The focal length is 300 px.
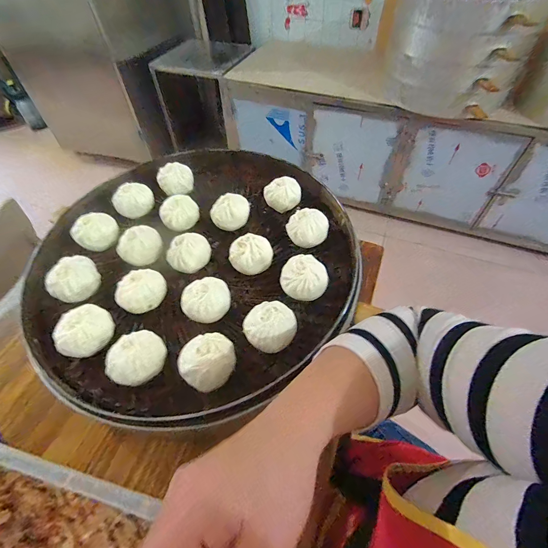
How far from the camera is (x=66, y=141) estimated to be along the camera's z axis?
215.4 centimetres

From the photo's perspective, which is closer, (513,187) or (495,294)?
(513,187)

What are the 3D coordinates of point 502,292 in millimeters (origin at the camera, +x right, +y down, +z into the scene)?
(1451, 113, 1922)

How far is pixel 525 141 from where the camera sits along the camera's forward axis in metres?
1.308

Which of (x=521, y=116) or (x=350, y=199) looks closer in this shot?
(x=521, y=116)

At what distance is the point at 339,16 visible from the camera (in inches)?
60.50

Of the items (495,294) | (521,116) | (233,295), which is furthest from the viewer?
(495,294)

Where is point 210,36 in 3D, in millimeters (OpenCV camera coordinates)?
(-391, -1458, 1755)

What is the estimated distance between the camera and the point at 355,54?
1.655m

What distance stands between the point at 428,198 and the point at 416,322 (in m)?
1.601

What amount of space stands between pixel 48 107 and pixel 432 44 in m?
2.285

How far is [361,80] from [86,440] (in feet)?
6.775

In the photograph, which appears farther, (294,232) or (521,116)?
(521,116)

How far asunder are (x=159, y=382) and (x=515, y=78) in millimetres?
1508

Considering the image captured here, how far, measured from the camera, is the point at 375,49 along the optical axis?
1542mm

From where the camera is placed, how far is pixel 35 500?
1.042 ft

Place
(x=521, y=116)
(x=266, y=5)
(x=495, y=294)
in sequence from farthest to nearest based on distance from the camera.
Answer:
(x=495, y=294) → (x=266, y=5) → (x=521, y=116)

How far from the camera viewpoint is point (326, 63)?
1.803 metres

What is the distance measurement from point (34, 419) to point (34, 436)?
0.092ft

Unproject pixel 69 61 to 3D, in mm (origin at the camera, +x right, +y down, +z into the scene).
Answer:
(-1241, -1293, 1753)

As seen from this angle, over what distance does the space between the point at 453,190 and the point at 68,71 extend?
240.2cm

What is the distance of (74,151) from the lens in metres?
2.196

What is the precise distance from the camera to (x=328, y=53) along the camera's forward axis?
5.741 ft
